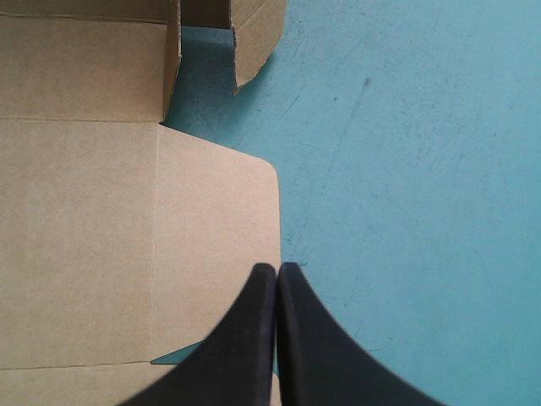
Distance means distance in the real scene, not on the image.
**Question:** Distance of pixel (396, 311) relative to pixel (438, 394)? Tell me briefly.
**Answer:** approx 7 centimetres

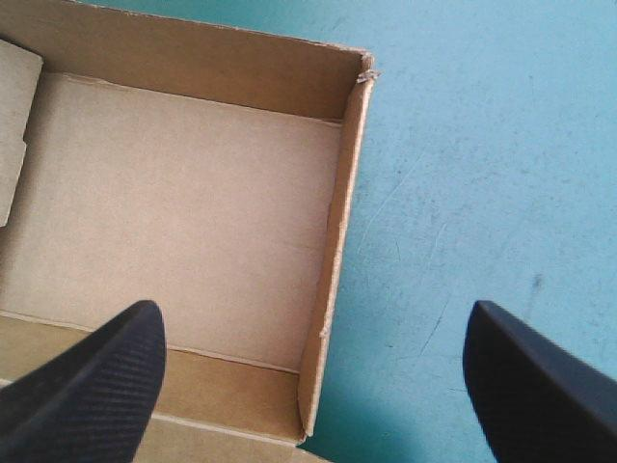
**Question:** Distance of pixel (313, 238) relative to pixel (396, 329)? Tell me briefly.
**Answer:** approx 8 centimetres

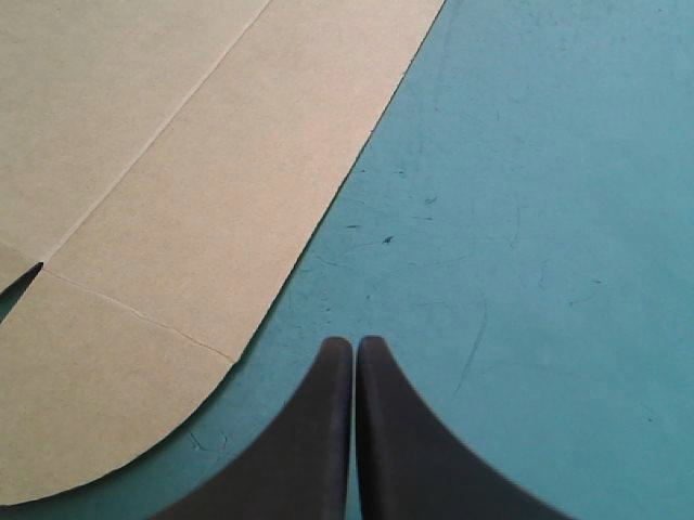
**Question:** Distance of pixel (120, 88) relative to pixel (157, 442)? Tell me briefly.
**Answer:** approx 19 centimetres

